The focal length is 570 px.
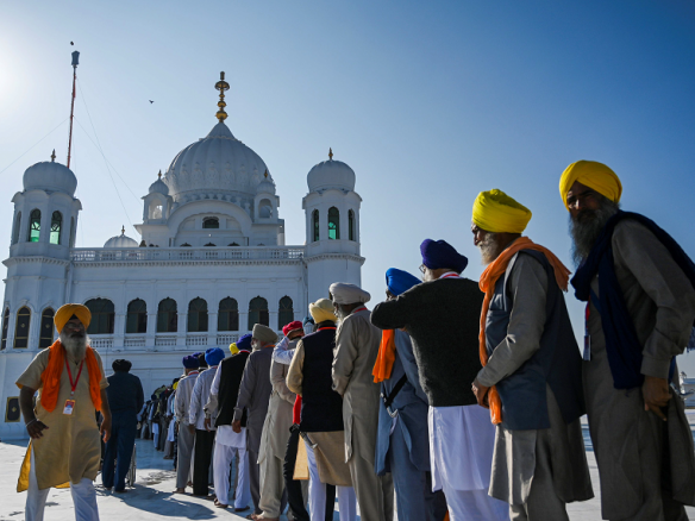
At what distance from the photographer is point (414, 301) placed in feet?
10.1

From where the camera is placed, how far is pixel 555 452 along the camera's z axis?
233 cm

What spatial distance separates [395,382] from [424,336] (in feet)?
2.11

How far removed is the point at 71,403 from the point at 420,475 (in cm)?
251

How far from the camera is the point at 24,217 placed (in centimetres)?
2540

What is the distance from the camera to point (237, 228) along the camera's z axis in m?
31.2

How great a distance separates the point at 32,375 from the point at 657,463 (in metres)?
3.94

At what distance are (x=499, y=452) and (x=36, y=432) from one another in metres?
3.14

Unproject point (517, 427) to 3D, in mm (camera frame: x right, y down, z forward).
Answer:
(704, 695, 2376)

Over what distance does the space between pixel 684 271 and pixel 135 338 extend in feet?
81.3

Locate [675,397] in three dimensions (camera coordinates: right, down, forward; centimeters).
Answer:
(129, 54, 224)

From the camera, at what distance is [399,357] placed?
3646mm

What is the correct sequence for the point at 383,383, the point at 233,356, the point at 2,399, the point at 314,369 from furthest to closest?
1. the point at 2,399
2. the point at 233,356
3. the point at 314,369
4. the point at 383,383

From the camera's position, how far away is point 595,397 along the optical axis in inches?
93.2

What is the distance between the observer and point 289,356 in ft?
16.7

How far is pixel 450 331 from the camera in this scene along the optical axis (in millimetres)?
3090

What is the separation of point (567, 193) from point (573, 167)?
13 centimetres

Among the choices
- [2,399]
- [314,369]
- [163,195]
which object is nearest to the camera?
[314,369]

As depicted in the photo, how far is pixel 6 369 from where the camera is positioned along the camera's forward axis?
75.9 feet

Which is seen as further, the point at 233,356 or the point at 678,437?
the point at 233,356

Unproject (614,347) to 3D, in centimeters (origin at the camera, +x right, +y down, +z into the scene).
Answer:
(108, 35, 231)

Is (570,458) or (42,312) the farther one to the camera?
(42,312)
